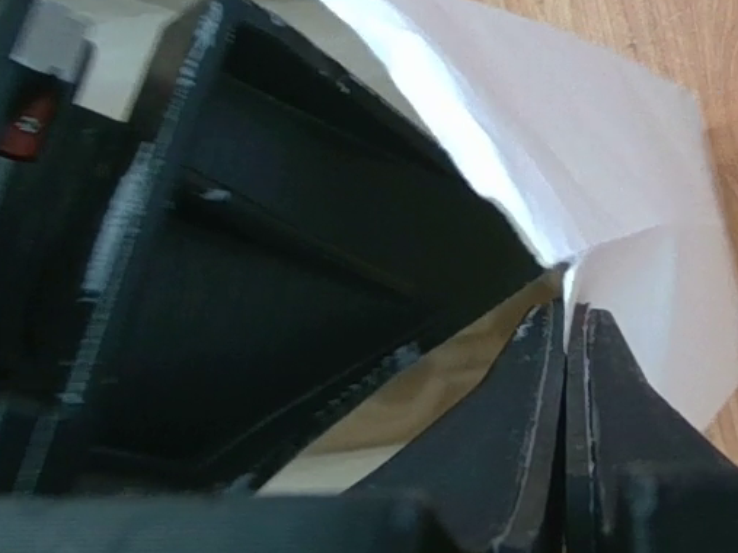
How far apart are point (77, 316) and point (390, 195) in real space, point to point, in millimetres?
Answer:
51 mm.
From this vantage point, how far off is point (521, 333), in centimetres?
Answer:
12.9 cm.
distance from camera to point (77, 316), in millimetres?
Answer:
117 mm.
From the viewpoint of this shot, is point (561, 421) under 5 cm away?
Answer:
No.
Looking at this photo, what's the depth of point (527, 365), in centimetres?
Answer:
11.4 cm.
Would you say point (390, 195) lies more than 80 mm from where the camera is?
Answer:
Yes.
